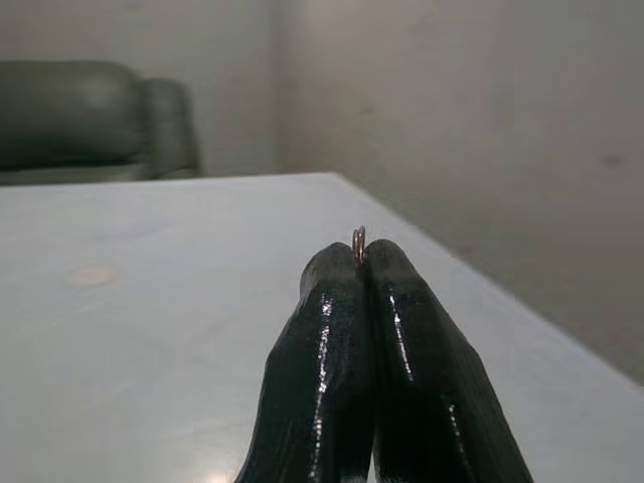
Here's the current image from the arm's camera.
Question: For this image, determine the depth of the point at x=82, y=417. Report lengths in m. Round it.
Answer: 0.25m

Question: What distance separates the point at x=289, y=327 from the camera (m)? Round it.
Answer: 0.07m

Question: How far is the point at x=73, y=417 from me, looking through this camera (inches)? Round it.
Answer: 10in

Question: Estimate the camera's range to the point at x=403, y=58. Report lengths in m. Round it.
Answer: 0.81m

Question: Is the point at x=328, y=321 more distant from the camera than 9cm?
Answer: no

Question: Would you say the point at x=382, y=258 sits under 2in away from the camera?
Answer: no

